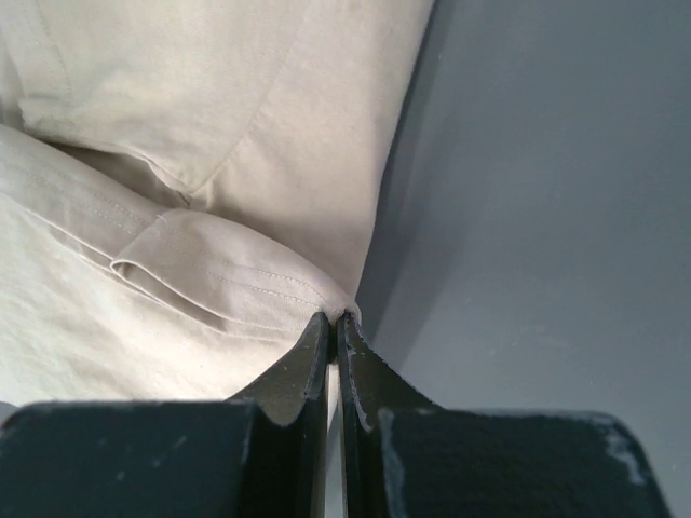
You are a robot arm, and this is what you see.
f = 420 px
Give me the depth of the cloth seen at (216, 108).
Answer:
It's about 173 mm away.
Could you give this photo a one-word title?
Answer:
Grasp
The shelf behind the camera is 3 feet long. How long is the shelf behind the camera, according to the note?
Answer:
3 feet
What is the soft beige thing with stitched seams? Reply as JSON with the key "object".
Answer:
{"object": "cloth"}
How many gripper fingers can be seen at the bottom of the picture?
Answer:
Two fingers
